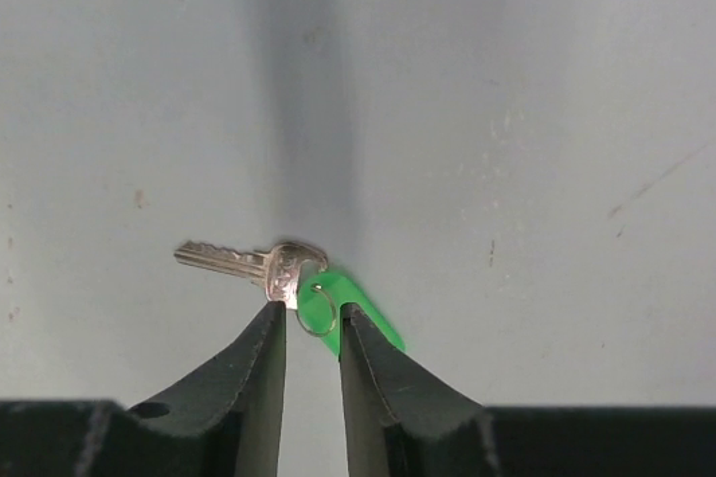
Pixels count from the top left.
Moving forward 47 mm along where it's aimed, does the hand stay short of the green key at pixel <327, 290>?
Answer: Nope
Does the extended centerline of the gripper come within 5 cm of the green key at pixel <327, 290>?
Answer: Yep
